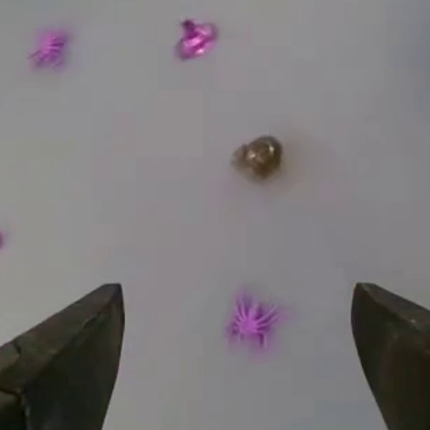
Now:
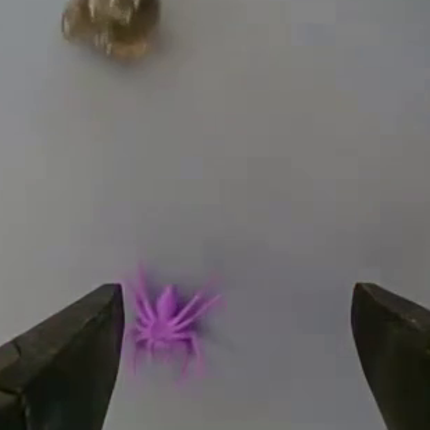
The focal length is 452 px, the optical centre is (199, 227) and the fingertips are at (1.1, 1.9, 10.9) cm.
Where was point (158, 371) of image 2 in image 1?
[240, 350]
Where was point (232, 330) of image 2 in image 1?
[295, 332]
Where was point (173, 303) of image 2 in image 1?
[257, 311]
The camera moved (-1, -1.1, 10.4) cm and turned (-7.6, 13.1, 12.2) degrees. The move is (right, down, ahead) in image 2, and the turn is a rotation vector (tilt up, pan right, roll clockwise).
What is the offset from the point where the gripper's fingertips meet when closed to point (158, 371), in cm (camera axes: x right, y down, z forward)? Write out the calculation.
Match in image 1: (240, 350)
Lens distortion: small
With the camera's turn undone = (240, 350) rotated by (7.6, -13.1, -12.2) degrees = (155, 287)
Disparity in y = 287 - 371 = -84 px
Pixels from centre = 287 - 227 = 60 px
Depth = (focal length × move down - pixels from centre × move ahead) / disparity = (452 × (-1.1) - 60 × 10.4) / (-84) = (-497.2 - 624) / (-84) = -1121.2 / (-84) = 13.3 cm
Right of the camera = (x - centre x) × depth / focal length = (158 - 199) × 13.3 / 452 = -1.2 cm
Down from the camera = (y - centre y) × depth / focal length = (371 - 227) × 13.3 / 452 = 4.2 cm
From the fingertips = (right, down, depth) - fingertips = (-1.2, 4.2, 13.3) - (1.1, 1.9, 10.9) = (-2.3, 2.3, 2.4) cm
If I closed now, would that point be between the fingertips? no
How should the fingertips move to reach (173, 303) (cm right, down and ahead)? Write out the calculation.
Match in image 1: (257, 311)
Lens distortion: small
With the camera's turn undone = (257, 311) rotated by (7.6, -13.1, -12.2) degrees = (164, 247)
Disparity in y = 247 - 303 = -56 px
Pixels from centre = 247 - 227 = 20 px
Depth = (focal length × move down - pixels from centre × move ahead) / disparity = (452 × (-1.1) - 20 × 10.4) / (-56) = (-497.2 - 208) / (-56) = -705.2 / (-56) = 12.6 cm
Right of the camera = (x - centre x) × depth / focal length = (173 - 199) × 12.6 / 452 = -0.7 cm
Down from the camera = (y - centre y) × depth / focal length = (303 - 227) × 12.6 / 452 = 2.1 cm
From the fingertips = (right, down, depth) - fingertips = (-0.7, 2.1, 12.6) - (1.1, 1.9, 10.9) = (-1.8, 0.2, 1.7) cm
If I closed now, would that point be between the fingertips? maybe
